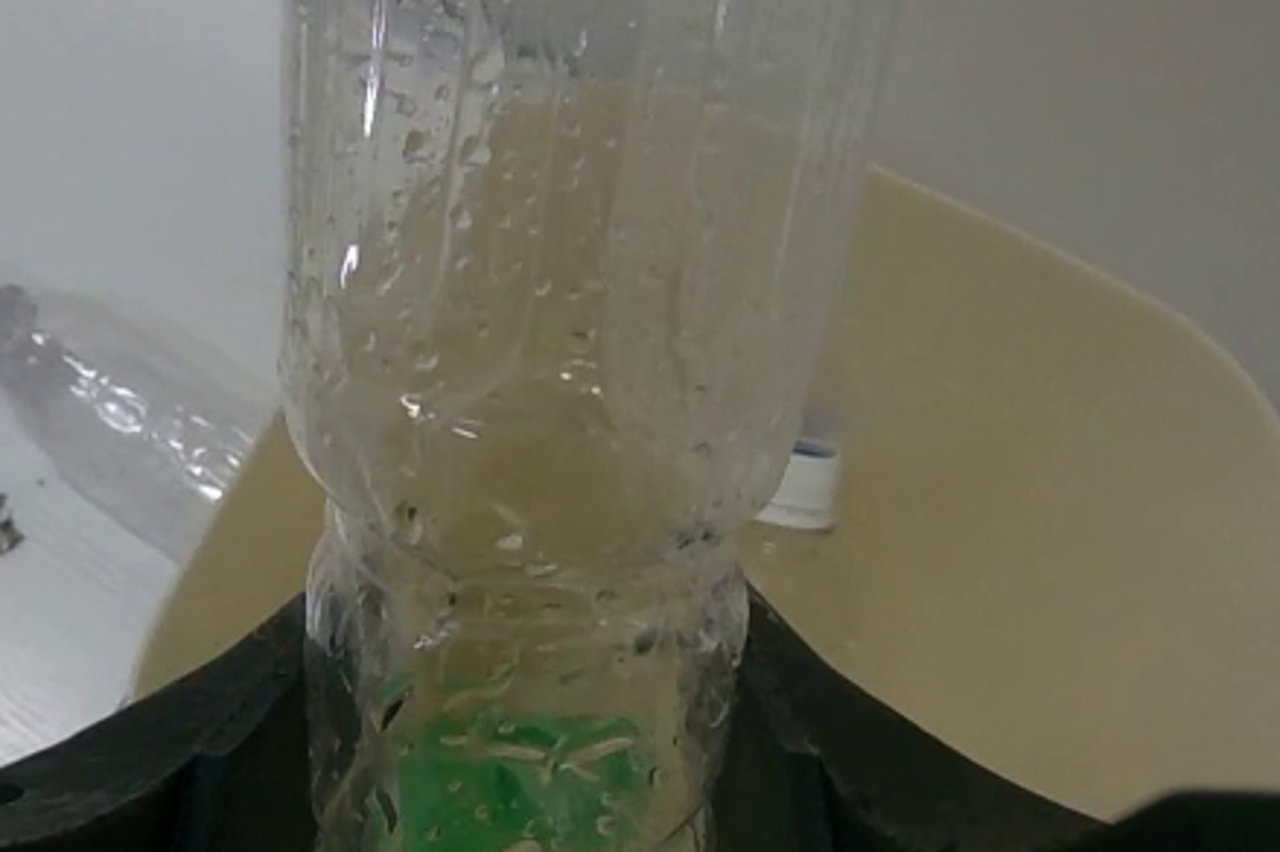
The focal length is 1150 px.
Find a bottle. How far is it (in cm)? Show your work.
Pixel: (132, 409)
Edge pixels: (45, 453), (132, 321)
Apparent size = √((132 - 45)² + (453 - 321)²) = 158 px
Real size ≈ 6.9 cm
Depth = focal length × real size / apparent size = 1150 × 6.9 / 158 = 50.2 cm
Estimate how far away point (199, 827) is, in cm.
7.7
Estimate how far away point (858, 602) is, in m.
0.344
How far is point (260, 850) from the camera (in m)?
0.092
